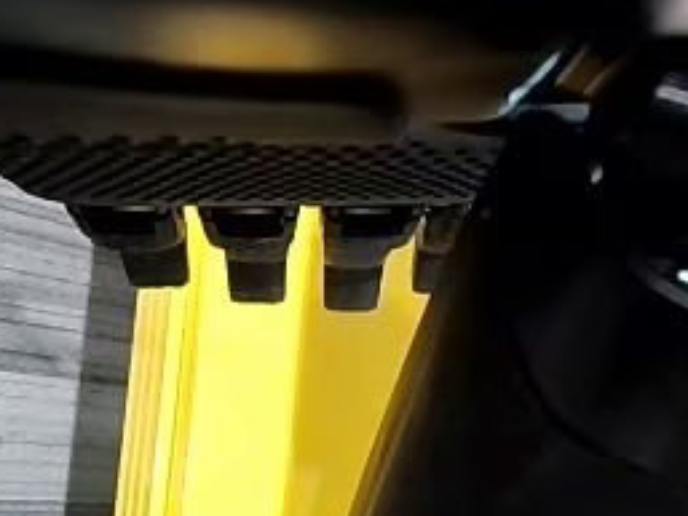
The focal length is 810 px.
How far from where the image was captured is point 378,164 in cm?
7.9

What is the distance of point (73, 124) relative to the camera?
65 millimetres

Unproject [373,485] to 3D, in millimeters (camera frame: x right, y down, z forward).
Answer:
(3, 23, 79)

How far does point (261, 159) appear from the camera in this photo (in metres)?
0.080

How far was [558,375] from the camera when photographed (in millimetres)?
62

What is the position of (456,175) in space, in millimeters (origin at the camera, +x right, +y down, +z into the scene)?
(11, -8, 82)

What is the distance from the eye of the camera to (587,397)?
0.202ft

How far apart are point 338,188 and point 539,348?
0.032 m

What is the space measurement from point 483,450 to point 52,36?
0.146 ft

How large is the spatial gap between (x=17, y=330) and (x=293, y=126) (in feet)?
2.064

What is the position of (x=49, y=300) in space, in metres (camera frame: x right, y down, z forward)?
(-0.241, 0.037, 0.654)

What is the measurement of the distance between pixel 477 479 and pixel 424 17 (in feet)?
0.120

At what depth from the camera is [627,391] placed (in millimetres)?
61

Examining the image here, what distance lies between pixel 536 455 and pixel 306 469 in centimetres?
51.4

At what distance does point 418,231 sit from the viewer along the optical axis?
142 millimetres

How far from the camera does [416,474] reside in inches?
2.76

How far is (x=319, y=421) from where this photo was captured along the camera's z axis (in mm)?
570

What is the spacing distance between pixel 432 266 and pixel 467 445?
92 mm
